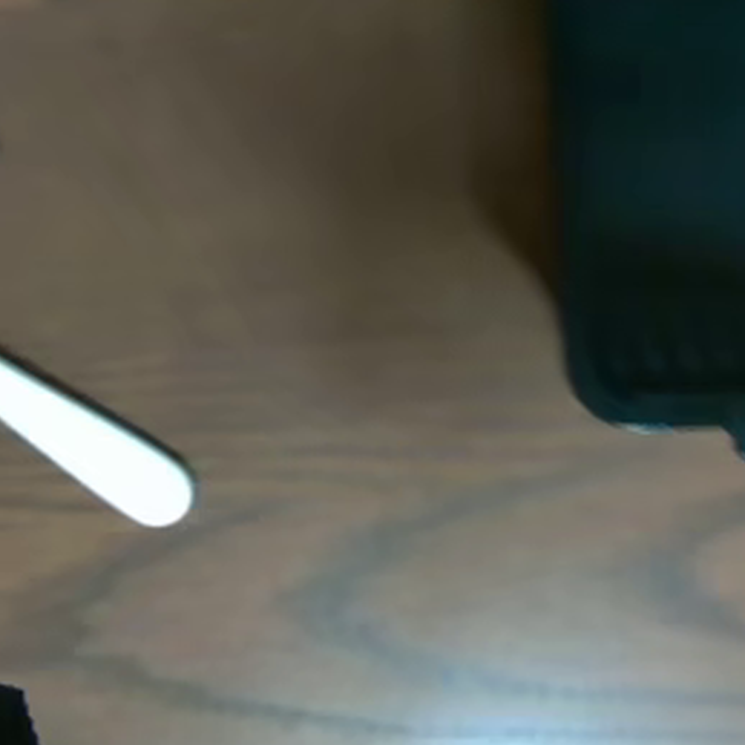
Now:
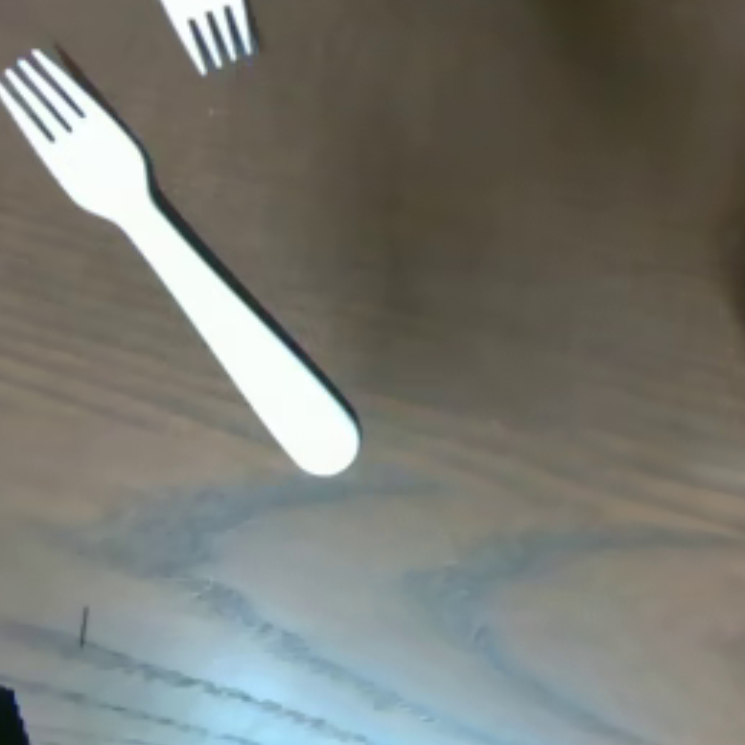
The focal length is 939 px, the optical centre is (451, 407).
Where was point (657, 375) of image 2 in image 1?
[456, 335]
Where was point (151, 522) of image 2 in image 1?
[23, 617]
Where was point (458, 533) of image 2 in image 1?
[312, 541]
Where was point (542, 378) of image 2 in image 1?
[348, 371]
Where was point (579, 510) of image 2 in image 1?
[421, 485]
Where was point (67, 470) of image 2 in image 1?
out of view
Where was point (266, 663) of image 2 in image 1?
[167, 718]
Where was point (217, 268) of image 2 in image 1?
[18, 364]
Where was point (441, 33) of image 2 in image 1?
[161, 84]
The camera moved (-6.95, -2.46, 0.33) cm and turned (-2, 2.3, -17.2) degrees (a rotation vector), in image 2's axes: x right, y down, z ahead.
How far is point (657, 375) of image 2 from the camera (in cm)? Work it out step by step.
Same point in image 1: (456, 335)
Lens distortion: small
Corrected for the turn = (456, 335) rotated by (2, -2.3, 17.2) degrees = (445, 301)
Shift in x = 445 − 657 = -212 px
Pixels from centre = 445 − 451 = -6 px
Depth = (focal length × move right − pixels from centre × move ahead) / shift = (939 × (-6.95) − (-6) × 0.33) / (-212) = (-6526.05 − (-1.98)) / (-212) = -6524.07 / (-212) = 30.8 cm
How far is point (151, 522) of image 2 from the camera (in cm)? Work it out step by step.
Same point in image 1: (23, 617)
Lens distortion: small
Corrected for the turn = (23, 617) rotated by (2, -2.3, 17.2) degrees = (-60, 444)
Shift in x = -60 − 151 = -211 px
Pixels from centre = -60 − 451 = -511 px
Depth = (focal length × move right − pixels from centre × move ahead) / shift = (939 × (-6.95) − (-511) × 0.33) / (-211) = (-6526.05 − (-168.63)) / (-211) = -6357.42 / (-211) = 30.1 cm
